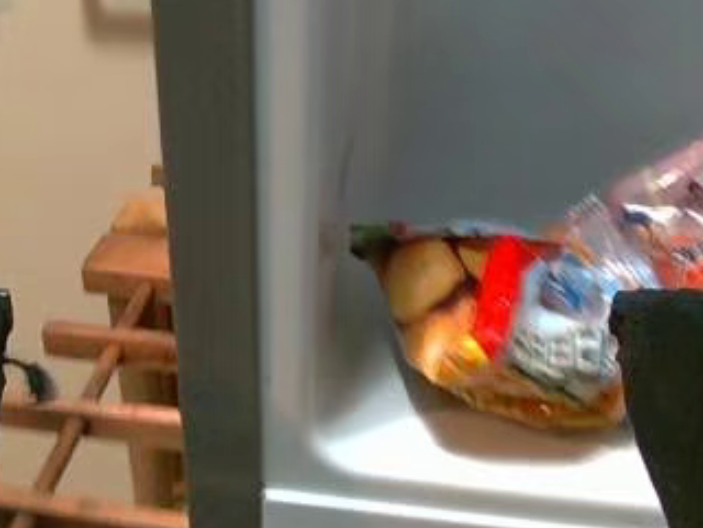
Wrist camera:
Prompt: Which of the two, the surface at (438, 126) or the surface at (227, 271), is further from the camera?
[A] the surface at (438, 126) [B] the surface at (227, 271)
Response: A

Prompt: How far does the surface at (249, 256) sit from the surface at (198, 441)?
[A] 1.7 cm [B] 5.8 cm [C] 3.1 cm [D] 0.9 cm
Response: B

Prompt: When you look at this photo, can you tell me which of the two, the surface at (88, 507) or the surface at (249, 256), is positioned farther away from the camera that took it?
[A] the surface at (88, 507) [B] the surface at (249, 256)
Response: A

Prompt: Depth to the surface at (198, 441), please.
[A] 8.1 cm [B] 23.9 cm [C] 41.1 cm [D] 13.9 cm
Response: B

Prompt: Is the surface at (253, 111) less than 40 cm out from the lens?
[A] Yes [B] No
Response: A

